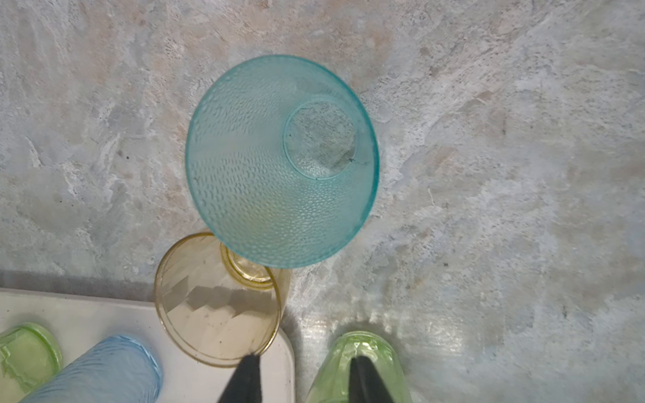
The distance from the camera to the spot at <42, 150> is 30 centimeters.
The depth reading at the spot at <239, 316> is 22 centimeters.
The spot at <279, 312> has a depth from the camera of 21 centimeters.
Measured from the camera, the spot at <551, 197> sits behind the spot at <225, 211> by 9 centimeters.
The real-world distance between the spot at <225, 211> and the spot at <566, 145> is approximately 21 centimeters.
